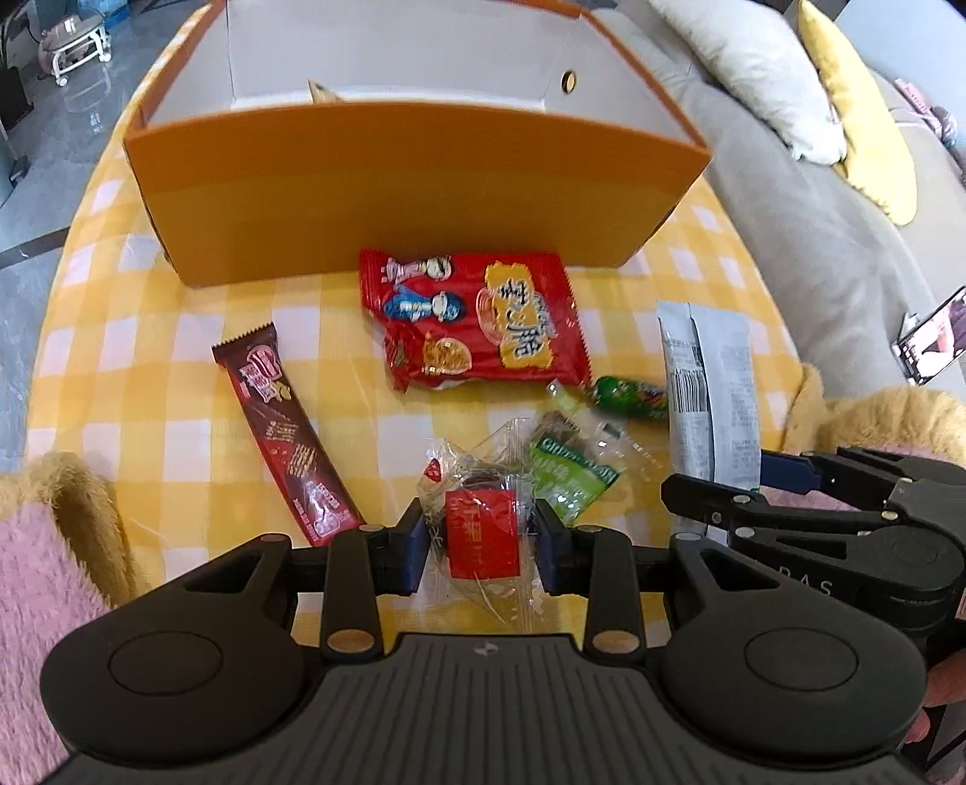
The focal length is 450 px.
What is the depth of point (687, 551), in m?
0.09
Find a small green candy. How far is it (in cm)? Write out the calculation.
Location: (631, 396)
Edge pixels: (626, 417), (632, 379)
Span in pixels = √((632 - 626)² + (417 - 379)²) = 38 px
Physical span ≈ 2.2 cm
Depth = focal length · physical span / span in pixels = 450 · 2.2 / 38 = 26.1 cm
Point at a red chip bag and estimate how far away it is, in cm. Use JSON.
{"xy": [476, 320], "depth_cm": 22.7}
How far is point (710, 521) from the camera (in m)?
0.16
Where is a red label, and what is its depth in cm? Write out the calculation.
Location: (481, 532)
Edge pixels: (446, 537), (517, 531)
Span in pixels = √((517 - 446)² + (537 - 531)²) = 71 px
Physical span ≈ 2.1 cm
Depth = focal length · physical span / span in pixels = 450 · 2.1 / 71 = 13.3 cm
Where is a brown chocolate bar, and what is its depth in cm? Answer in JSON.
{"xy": [280, 432], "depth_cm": 19.2}
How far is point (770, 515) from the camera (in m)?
0.13
